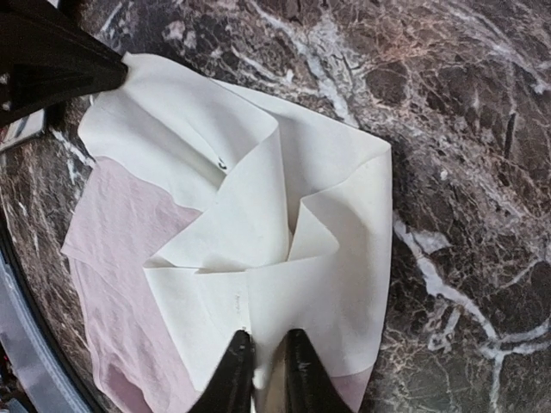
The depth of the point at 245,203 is 11.0 centimetres.
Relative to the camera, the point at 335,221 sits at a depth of 10.4 centimetres.
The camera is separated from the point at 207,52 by 12.5 centimetres.
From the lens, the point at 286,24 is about 10.7 centimetres away.
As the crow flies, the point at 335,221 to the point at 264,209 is 2.6 centimetres.
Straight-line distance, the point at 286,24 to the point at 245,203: 7.7 centimetres.
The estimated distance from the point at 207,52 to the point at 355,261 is 11.3 centimetres.
